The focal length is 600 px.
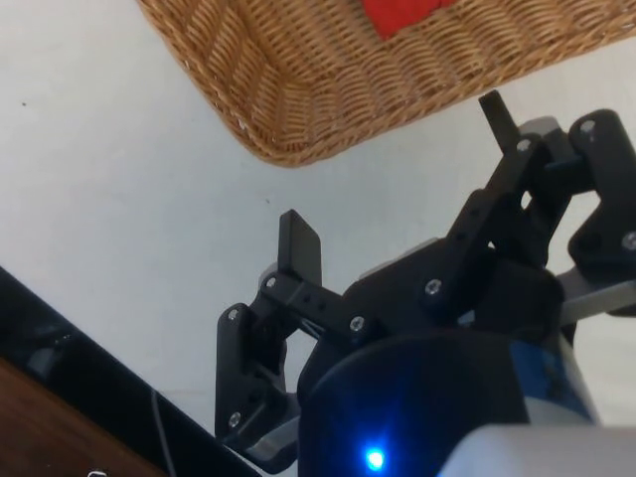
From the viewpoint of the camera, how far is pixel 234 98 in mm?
392

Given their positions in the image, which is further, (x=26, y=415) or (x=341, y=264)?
(x=26, y=415)

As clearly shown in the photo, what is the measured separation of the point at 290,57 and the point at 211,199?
0.534ft

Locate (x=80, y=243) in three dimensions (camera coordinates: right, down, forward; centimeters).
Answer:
(-22.9, -0.5, 58.3)

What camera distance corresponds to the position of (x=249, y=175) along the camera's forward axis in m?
0.509

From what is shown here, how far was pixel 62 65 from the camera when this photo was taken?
448 mm

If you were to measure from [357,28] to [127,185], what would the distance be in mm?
246

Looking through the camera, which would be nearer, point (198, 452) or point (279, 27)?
point (279, 27)

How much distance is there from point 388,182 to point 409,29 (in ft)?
0.453

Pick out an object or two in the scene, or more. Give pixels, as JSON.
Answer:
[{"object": "cube", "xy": [401, 13]}]

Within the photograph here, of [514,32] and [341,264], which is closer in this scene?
[514,32]

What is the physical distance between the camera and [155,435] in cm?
90.7

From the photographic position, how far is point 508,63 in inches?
14.19

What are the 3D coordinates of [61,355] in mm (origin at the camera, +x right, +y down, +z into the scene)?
(-329, 134, 775)

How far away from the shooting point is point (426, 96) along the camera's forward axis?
38.0 centimetres

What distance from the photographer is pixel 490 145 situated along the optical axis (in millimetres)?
473

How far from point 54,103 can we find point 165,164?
0.094 m

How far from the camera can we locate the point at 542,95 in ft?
1.442
